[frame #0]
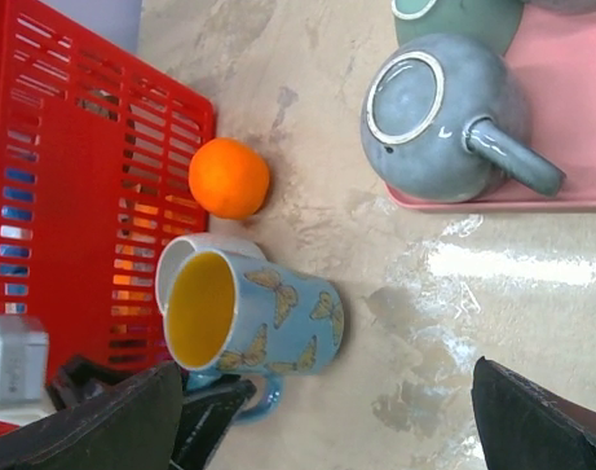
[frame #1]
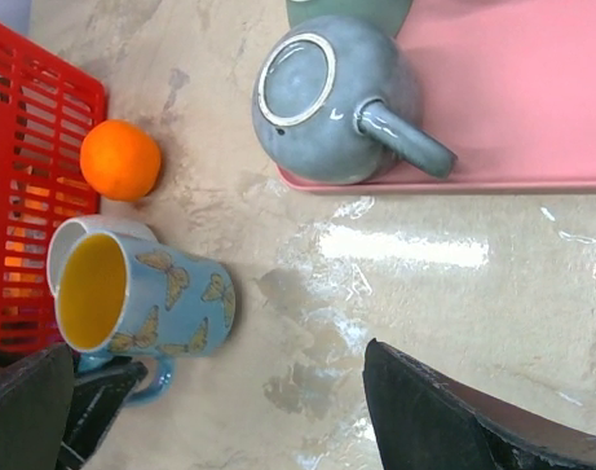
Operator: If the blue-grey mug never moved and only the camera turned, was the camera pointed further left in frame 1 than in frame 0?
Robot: no
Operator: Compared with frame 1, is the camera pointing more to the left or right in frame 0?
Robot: left
